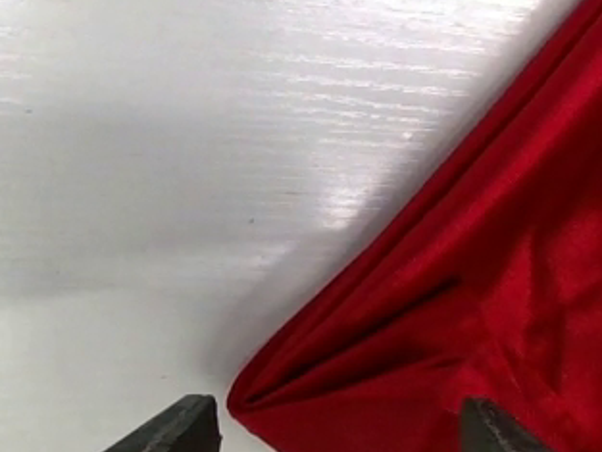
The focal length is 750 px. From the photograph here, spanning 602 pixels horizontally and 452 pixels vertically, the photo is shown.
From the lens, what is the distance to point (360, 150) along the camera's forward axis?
0.184 meters

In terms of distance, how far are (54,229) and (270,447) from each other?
82 mm

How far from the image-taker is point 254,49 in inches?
6.72

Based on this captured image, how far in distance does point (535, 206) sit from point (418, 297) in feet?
0.129

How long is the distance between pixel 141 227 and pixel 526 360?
11.6 cm

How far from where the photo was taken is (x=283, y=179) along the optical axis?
182mm

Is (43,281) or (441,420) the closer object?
(43,281)

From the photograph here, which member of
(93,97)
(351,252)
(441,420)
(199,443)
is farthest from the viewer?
(441,420)

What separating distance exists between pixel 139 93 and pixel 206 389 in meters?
0.076

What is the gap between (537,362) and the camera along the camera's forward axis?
0.712 feet

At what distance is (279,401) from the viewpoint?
19.8 cm

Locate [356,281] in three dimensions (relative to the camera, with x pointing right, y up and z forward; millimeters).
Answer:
(14, -15, 194)

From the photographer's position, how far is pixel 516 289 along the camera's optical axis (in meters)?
0.206

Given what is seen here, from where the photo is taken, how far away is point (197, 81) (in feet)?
0.558

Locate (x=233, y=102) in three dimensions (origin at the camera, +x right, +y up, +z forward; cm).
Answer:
(-1.5, 2.7, 17.4)

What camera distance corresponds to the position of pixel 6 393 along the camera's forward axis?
0.600ft

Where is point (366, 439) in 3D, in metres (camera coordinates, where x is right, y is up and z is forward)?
(0.019, -0.061, 0.210)

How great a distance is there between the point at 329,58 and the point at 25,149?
2.69 inches

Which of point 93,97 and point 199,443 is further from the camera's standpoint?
point 93,97

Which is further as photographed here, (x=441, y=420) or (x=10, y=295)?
(x=441, y=420)

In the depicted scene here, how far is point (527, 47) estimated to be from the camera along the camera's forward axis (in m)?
0.185

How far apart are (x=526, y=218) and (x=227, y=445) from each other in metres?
0.101

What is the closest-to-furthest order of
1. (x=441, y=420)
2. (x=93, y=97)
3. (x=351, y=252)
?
(x=93, y=97), (x=351, y=252), (x=441, y=420)
